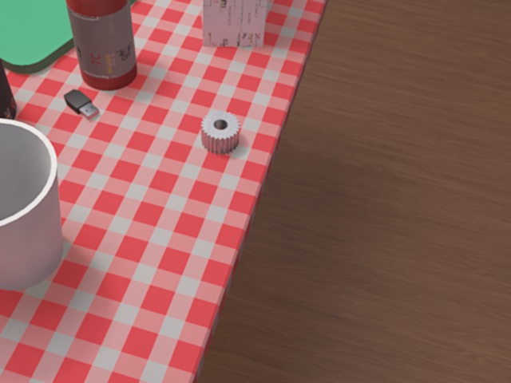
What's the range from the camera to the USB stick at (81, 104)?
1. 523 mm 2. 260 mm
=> 1
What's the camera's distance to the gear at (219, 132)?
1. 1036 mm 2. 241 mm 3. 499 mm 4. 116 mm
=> 3
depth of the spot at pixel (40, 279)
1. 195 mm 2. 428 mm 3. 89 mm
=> 2
